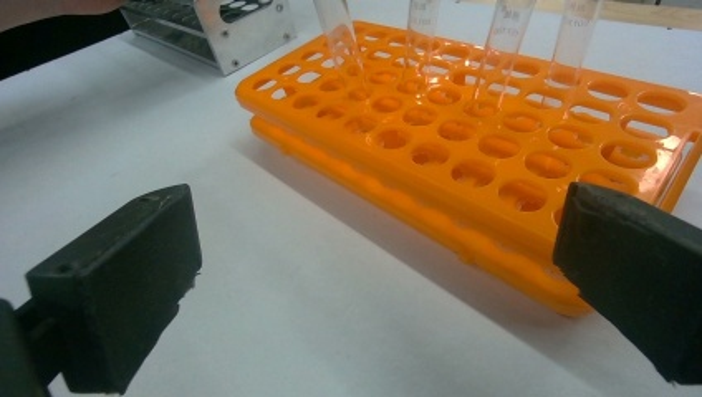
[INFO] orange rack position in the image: (464, 139)
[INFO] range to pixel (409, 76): 21.8 cm
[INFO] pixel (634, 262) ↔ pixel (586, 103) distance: 14.2 cm
